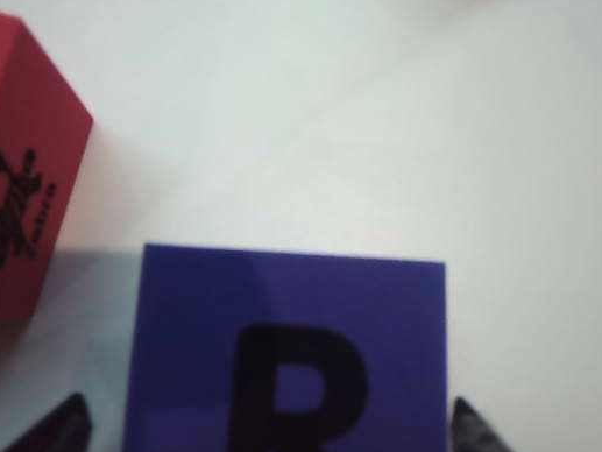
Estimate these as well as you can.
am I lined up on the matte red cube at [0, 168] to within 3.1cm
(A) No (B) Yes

(A)

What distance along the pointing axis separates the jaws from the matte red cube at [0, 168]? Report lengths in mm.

19mm

